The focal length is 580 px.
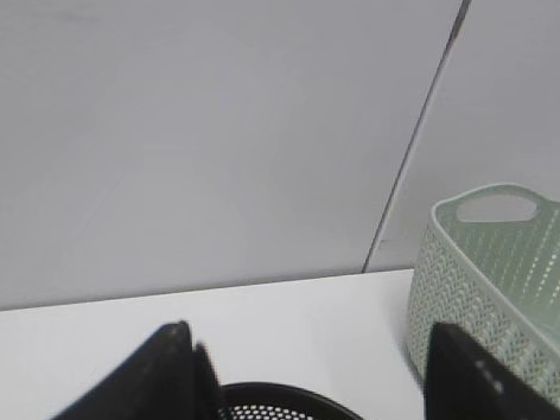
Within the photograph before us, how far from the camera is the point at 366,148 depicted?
13.46 inches

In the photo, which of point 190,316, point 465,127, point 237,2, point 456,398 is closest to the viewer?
point 456,398

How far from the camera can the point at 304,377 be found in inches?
11.96

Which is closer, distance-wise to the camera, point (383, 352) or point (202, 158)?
point (202, 158)

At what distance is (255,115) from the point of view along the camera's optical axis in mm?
298

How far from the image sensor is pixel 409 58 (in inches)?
12.46

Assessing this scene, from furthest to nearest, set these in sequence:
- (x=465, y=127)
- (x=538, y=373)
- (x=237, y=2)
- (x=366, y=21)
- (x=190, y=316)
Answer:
(x=465, y=127) > (x=190, y=316) > (x=366, y=21) > (x=237, y=2) > (x=538, y=373)

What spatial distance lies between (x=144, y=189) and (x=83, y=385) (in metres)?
0.096

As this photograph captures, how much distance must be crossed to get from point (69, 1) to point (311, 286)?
21.5 cm

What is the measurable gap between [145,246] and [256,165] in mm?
74

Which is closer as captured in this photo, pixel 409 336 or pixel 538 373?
pixel 538 373

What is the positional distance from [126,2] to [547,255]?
29.5 centimetres

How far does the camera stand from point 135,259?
0.320 metres

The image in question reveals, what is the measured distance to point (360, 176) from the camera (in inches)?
13.88

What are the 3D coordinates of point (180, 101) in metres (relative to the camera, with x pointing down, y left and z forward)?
(-0.051, 0.047, 0.278)

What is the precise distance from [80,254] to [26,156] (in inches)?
2.47

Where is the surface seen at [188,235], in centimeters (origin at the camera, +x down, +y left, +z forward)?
(1.4, 5.1, 32.5)

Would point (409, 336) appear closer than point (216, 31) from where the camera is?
No

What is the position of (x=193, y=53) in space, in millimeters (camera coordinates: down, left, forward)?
(-71, 39, 268)

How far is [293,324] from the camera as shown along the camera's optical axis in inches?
13.26

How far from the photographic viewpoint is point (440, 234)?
29.7cm

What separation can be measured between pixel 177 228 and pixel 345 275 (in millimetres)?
128

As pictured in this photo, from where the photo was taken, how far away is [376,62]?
12.19 inches
